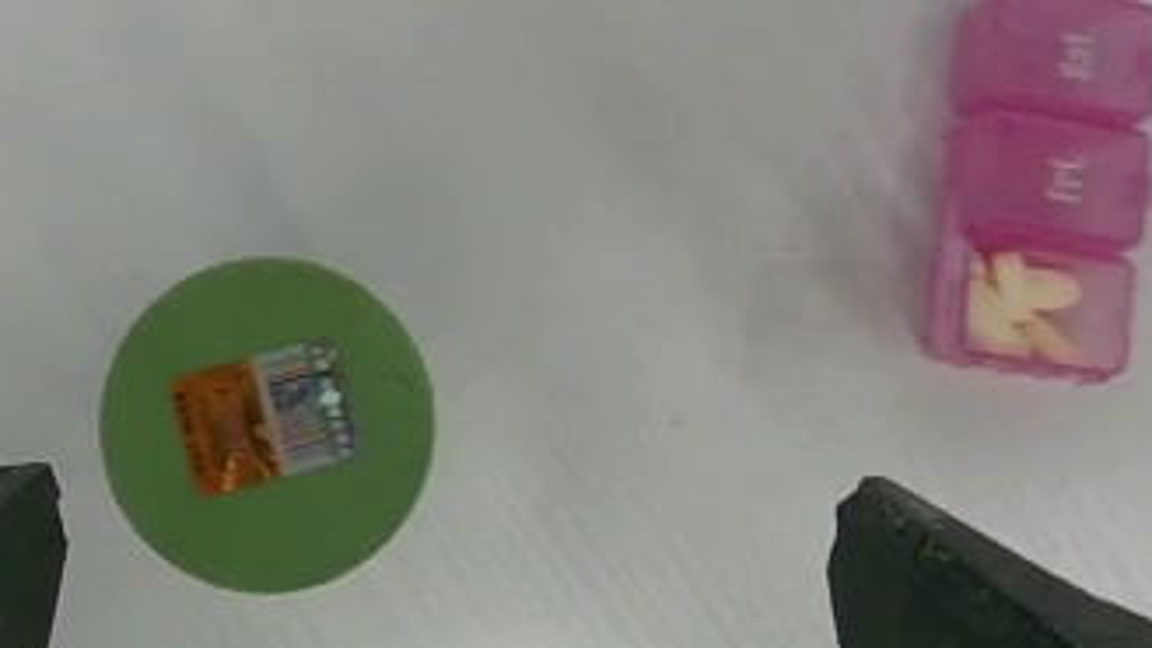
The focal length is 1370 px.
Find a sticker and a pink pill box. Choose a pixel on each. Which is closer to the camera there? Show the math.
Sticker: at (257, 422), depth ≈ 19.9 cm
Pink pill box: at (1059, 71), depth ≈ 29.6 cm
Comparison: 19.9 < 29.6
Answer: sticker
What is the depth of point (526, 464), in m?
0.306
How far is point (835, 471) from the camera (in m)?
0.310
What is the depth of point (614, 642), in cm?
30.4
